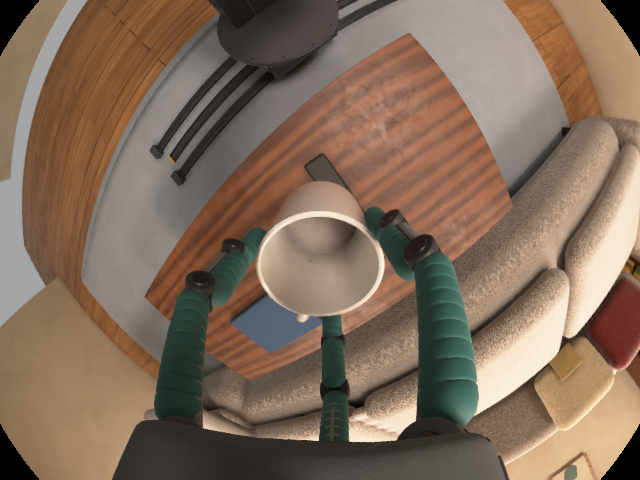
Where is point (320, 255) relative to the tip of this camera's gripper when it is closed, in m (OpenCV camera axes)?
(0.000, 0.000, 0.080)

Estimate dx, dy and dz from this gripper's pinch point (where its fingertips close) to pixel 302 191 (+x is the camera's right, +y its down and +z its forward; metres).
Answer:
(-0.015, -0.058, 0.020)

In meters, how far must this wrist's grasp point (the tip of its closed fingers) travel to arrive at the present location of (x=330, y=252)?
0.083

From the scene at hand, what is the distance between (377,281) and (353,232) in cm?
9.0

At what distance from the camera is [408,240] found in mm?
95

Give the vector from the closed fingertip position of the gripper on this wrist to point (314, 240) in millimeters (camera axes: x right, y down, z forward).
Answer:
(-6, -16, 76)

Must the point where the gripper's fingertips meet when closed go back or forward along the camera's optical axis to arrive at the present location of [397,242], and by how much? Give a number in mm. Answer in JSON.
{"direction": "back", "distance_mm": 70}

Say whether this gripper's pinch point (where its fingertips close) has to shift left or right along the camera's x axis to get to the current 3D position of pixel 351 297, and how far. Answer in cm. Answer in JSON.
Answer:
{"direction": "right", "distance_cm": 2.5}

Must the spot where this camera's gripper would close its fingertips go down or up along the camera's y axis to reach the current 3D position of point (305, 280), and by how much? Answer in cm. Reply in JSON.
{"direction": "down", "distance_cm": 2.1}

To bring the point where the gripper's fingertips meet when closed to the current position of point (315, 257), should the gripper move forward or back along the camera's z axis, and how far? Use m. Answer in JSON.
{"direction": "forward", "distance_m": 0.075}

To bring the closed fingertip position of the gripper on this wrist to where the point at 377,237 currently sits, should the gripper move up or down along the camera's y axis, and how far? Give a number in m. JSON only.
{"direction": "up", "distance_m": 0.018}

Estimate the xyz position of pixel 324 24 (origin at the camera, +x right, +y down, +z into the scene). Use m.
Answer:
(0.015, -0.709, 0.487)

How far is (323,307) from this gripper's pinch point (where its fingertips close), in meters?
0.041

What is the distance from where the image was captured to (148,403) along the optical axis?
149.2 centimetres

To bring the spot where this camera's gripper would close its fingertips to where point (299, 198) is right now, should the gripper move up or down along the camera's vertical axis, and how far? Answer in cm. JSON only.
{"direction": "up", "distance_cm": 4.8}

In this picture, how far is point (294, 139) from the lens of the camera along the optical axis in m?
0.498

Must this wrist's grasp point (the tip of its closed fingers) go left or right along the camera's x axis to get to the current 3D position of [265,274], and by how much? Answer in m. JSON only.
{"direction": "left", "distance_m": 0.041}

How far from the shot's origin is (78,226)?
41.33 inches

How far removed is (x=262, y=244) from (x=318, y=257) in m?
0.108

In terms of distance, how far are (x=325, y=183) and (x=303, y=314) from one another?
0.118 metres
